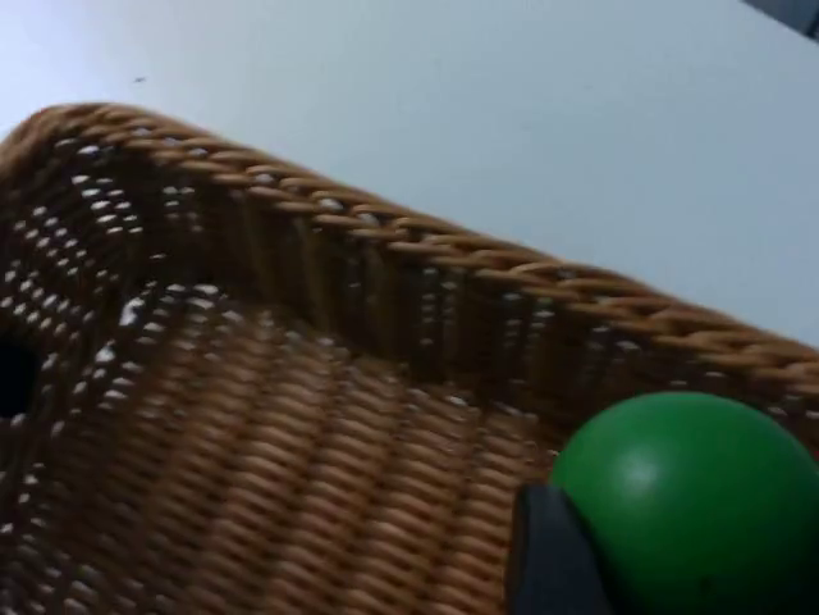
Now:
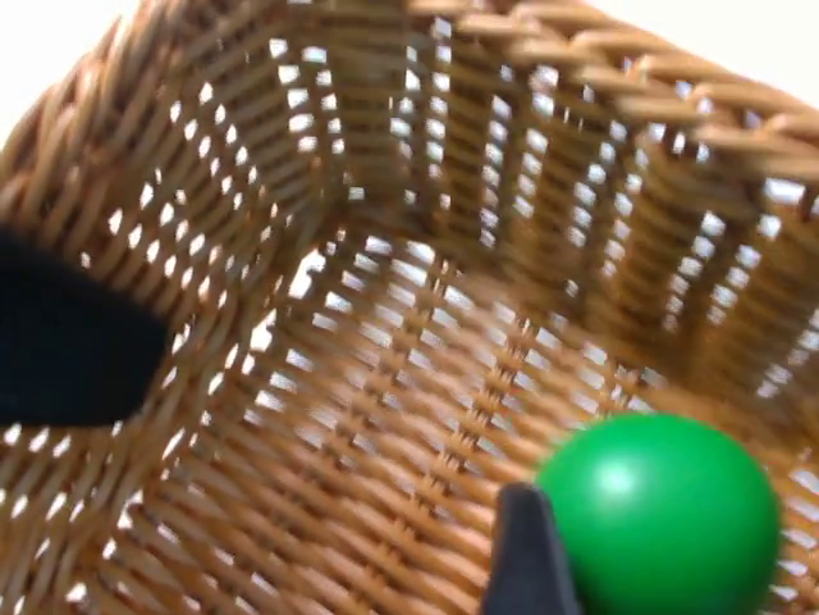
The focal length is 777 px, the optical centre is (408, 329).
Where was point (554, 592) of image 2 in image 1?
on the gripper
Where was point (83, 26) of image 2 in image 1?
out of view
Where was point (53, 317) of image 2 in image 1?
out of view
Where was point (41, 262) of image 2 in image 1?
out of view
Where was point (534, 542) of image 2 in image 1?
on the gripper
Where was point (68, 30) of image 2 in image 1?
out of view
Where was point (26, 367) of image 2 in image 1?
out of view
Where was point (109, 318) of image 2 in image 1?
out of view
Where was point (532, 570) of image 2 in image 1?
on the gripper
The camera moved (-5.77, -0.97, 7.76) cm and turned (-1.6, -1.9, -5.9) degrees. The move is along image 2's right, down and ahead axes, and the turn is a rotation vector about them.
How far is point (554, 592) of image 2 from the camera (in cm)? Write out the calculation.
In image 1: it moves with the camera, so can't triangulate
Estimated depth ~ 8.7 cm
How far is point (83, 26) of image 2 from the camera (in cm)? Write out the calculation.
In image 1: out of view, so can't triangulate
Estimated depth ~ 32.0 cm
